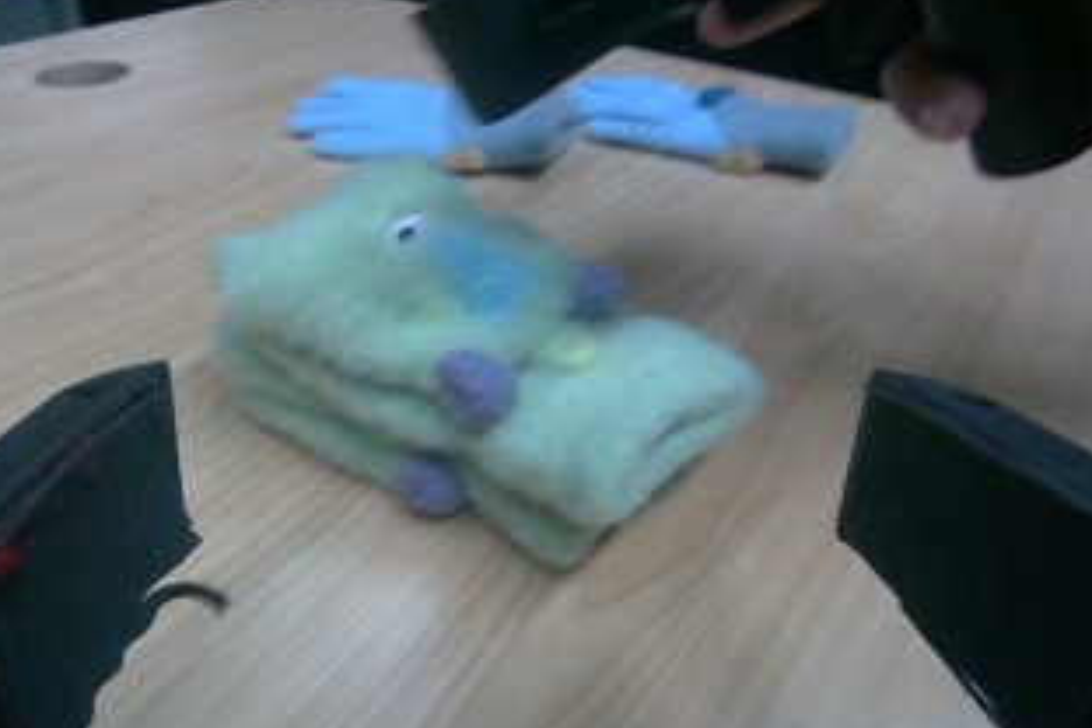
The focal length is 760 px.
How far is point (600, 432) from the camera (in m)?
0.147
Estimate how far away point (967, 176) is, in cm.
32.5
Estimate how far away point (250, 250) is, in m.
0.170
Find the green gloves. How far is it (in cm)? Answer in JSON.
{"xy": [470, 358], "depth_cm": 15.2}
